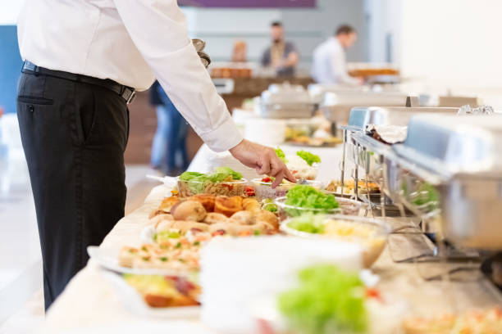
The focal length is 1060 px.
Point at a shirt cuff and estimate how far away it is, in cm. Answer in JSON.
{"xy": [222, 137], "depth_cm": 327.0}
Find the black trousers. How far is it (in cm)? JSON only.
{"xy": [71, 169], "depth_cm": 344.5}
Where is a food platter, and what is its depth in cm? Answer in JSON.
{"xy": [116, 266], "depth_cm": 254.6}
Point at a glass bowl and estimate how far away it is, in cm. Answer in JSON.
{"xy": [350, 233], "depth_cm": 269.8}
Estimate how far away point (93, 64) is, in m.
3.39
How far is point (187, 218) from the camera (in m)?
2.99
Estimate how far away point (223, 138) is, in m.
3.27
